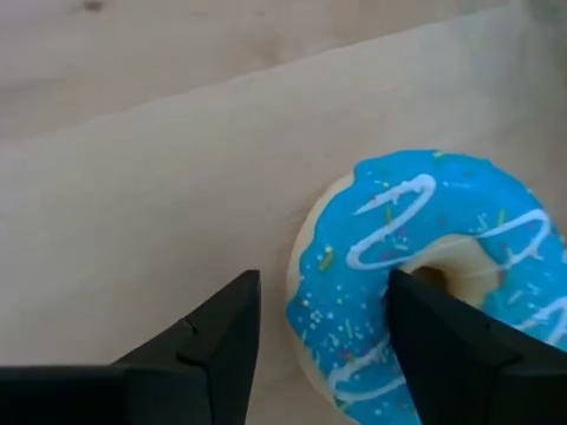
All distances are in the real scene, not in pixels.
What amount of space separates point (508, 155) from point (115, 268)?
0.466 ft

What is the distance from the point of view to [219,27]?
0.122 metres

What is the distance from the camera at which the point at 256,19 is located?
12.6 centimetres

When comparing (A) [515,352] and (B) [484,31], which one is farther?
(B) [484,31]

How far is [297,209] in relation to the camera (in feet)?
0.398

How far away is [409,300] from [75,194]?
9.3cm

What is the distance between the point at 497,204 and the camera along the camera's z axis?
0.099 metres

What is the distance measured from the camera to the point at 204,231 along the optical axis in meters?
0.114

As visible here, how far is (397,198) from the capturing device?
0.317 ft

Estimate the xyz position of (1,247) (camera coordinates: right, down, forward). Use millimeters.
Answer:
(-75, 9, 101)

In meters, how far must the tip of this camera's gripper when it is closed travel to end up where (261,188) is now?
0.034

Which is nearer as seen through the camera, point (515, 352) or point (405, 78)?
point (515, 352)

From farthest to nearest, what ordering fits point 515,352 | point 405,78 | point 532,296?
point 405,78, point 532,296, point 515,352

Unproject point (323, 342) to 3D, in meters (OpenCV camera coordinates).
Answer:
(0.010, 0.033, 0.096)

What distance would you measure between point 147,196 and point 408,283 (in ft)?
0.248

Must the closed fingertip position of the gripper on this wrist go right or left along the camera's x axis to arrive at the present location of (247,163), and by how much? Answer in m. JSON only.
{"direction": "left", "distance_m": 0.022}

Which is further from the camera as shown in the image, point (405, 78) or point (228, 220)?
point (405, 78)

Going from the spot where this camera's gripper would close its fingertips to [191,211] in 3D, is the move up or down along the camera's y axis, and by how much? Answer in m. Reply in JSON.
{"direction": "up", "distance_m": 0.020}

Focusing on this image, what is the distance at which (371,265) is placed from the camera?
9.7 centimetres

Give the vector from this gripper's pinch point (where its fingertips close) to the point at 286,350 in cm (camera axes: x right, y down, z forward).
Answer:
(-1.0, 2.2, 0.6)

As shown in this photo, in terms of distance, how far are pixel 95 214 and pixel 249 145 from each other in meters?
0.049

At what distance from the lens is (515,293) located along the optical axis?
0.327 ft

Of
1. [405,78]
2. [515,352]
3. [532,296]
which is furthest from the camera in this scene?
[405,78]

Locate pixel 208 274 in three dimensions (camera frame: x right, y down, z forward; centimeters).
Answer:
(-2.2, 1.8, 11.3)

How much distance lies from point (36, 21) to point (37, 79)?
17 millimetres

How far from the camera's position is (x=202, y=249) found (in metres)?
0.113

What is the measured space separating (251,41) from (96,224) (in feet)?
0.244
